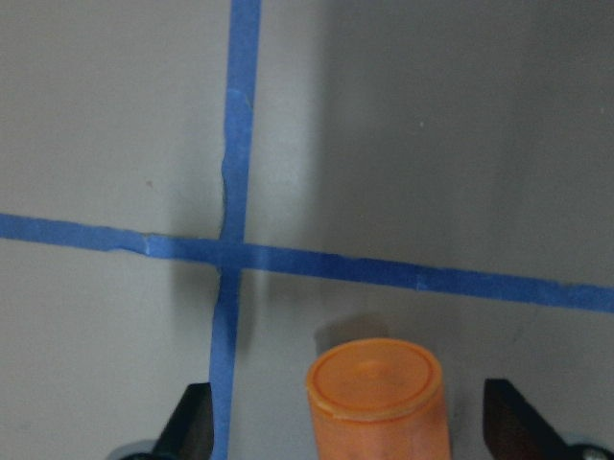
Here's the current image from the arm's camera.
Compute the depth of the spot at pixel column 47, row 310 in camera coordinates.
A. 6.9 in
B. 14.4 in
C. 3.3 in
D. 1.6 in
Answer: A
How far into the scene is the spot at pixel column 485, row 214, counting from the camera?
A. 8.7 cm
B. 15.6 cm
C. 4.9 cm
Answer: B
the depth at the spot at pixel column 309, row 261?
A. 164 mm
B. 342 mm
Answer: A
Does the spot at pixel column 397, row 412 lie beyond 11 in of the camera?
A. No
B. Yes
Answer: A
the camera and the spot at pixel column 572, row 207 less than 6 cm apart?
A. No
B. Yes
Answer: A
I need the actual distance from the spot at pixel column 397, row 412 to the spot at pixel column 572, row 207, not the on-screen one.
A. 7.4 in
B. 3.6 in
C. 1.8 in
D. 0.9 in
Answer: B
